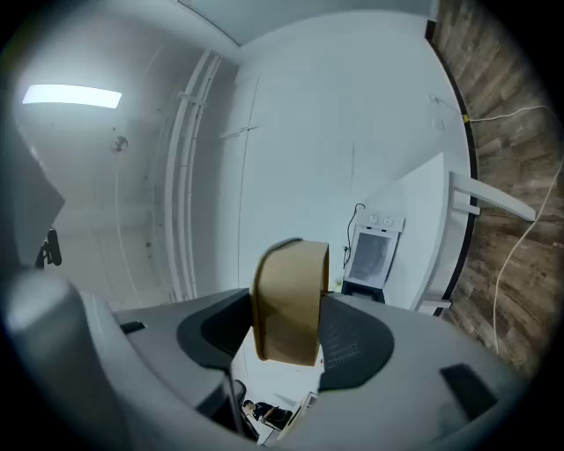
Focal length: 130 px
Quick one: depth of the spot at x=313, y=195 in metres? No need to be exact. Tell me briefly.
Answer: About 1.22 meters from the camera.
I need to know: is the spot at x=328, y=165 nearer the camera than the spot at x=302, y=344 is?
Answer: No
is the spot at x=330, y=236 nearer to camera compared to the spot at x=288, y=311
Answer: No
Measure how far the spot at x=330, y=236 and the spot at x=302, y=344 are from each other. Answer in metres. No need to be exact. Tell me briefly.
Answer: Just about 1.18 meters.
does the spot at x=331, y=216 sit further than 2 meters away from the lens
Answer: No
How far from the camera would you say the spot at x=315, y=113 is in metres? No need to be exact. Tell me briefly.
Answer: Maybe 1.09 meters.
